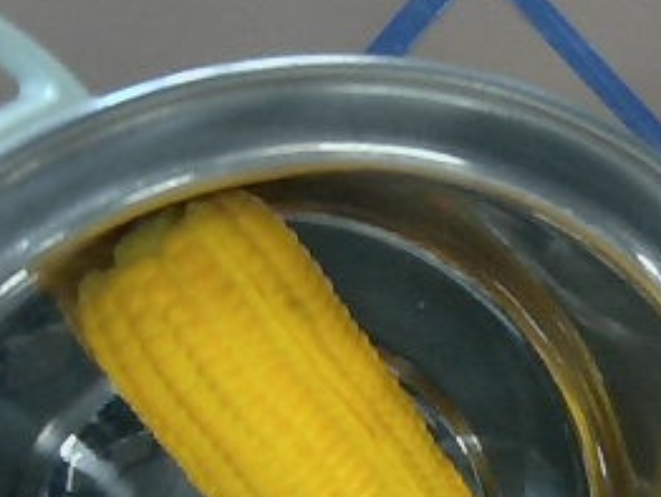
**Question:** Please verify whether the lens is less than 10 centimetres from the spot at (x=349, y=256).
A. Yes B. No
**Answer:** B

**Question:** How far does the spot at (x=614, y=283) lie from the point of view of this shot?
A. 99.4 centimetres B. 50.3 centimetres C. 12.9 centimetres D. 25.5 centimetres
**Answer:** D

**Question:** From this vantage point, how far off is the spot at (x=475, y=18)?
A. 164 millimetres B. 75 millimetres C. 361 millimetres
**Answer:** C

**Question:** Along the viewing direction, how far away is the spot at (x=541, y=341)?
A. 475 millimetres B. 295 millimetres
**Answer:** B

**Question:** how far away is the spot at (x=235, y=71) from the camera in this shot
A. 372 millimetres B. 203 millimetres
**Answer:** B

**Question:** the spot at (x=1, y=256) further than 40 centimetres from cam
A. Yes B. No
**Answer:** B

